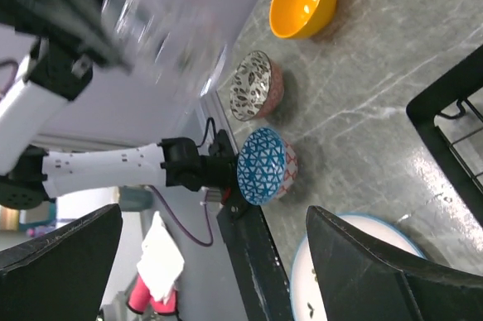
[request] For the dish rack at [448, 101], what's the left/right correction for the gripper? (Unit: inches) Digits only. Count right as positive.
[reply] 8.2
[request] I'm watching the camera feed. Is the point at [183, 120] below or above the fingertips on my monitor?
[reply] above
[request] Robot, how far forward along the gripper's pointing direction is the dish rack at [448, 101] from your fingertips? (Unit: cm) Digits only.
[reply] 15.6
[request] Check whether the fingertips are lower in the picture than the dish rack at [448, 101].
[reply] yes
